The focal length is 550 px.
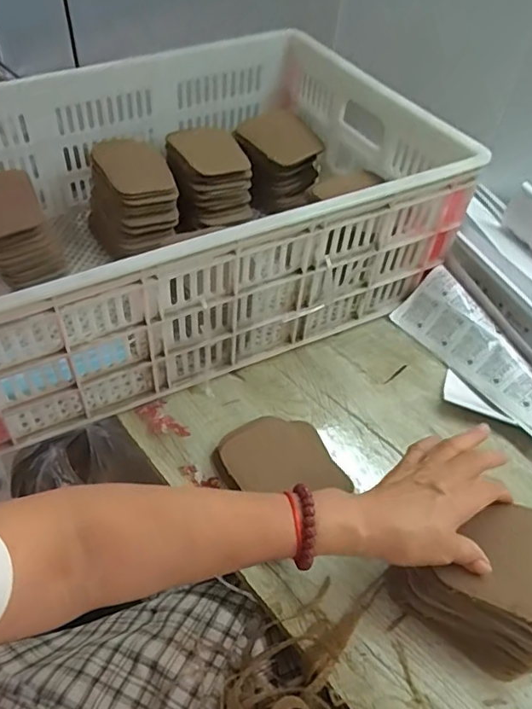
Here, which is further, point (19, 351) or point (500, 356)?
point (500, 356)

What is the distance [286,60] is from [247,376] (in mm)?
537

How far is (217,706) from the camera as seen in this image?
417 millimetres

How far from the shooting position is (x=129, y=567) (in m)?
0.316

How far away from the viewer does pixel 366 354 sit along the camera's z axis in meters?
0.694

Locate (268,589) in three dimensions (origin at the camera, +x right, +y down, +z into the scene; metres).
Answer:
(0.001, 0.209, 0.465)

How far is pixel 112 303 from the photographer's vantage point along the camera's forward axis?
49.6cm

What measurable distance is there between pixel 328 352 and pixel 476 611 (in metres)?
0.347

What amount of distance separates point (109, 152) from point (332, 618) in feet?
2.305

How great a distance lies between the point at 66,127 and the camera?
2.598ft

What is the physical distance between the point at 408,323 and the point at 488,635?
0.391 m

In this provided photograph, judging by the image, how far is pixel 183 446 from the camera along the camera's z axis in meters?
0.570

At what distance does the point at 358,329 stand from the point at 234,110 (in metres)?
0.431

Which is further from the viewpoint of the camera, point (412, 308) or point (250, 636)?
point (412, 308)

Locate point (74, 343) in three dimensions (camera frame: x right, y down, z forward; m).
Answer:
(-0.181, -0.009, 0.503)

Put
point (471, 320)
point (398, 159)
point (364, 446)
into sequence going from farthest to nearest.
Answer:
point (398, 159)
point (471, 320)
point (364, 446)

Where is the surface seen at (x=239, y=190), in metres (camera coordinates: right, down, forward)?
(-0.041, -0.221, 0.801)

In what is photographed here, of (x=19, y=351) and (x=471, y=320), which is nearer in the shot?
(x=19, y=351)

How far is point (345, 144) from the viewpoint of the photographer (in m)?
0.836

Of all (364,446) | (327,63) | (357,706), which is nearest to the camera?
(357,706)

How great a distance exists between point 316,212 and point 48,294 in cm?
26.3

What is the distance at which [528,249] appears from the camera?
2.326 ft

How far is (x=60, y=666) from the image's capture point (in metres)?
0.436
